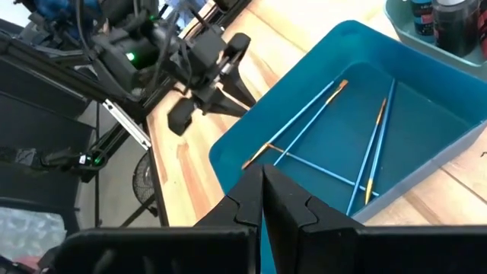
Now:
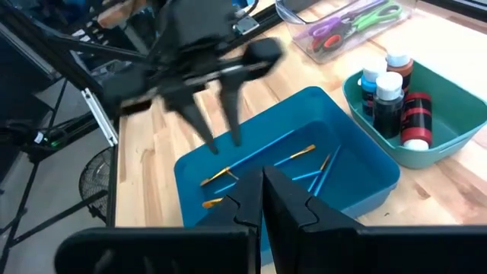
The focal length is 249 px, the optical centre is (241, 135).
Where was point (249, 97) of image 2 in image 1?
[270, 57]
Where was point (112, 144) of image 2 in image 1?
[146, 148]
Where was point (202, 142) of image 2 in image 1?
[234, 121]
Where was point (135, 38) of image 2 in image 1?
hidden
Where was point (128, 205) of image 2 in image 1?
[177, 204]
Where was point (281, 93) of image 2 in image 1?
[306, 43]
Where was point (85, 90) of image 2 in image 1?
[106, 101]
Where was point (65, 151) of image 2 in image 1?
[111, 163]
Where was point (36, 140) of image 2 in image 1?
[81, 161]
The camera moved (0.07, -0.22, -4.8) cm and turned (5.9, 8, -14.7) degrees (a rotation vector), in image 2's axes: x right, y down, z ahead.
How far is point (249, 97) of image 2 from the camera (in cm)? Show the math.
In image 1: (270, 57)
Lens distortion: small
Without the rotation = (270, 57) rotated by (-5.9, -8, 14.7) degrees = (250, 90)
Parallax in y = 90 - 97 = -7 px, too small to triangulate
Depth by eye ≈ 51.9 cm
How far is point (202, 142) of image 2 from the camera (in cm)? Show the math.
In image 1: (234, 121)
Lens distortion: small
Without the rotation = (234, 121) rotated by (-5.9, -8, 14.7) degrees = (200, 141)
Parallax in x = 200 - 202 = -2 px, too small to triangulate
Depth by eye ≈ 49.0 cm
